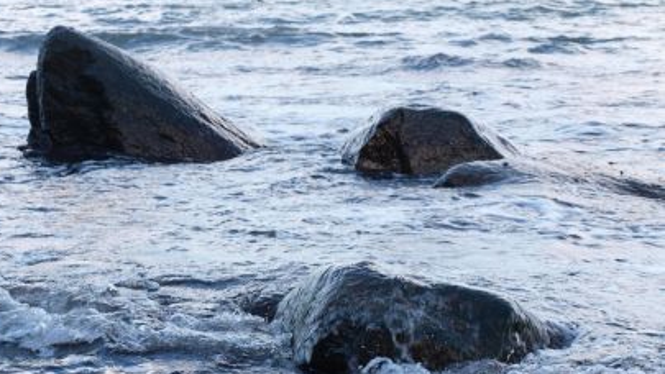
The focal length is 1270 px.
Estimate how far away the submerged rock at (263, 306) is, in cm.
610.2
